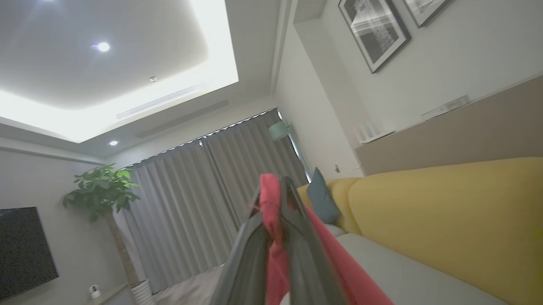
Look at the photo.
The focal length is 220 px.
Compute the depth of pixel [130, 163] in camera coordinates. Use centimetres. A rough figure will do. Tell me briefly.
Looks like 369 cm.

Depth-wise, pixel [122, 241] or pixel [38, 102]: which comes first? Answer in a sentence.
Pixel [38, 102] is in front.

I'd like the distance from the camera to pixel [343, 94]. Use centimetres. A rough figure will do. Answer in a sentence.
I'd estimate 200 cm.

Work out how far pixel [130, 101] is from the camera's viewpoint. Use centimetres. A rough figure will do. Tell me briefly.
286 cm, roughly.

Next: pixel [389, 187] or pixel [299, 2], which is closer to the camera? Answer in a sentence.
Pixel [389, 187] is closer to the camera.

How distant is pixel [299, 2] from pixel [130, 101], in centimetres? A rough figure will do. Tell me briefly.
Around 235 cm, point to point.

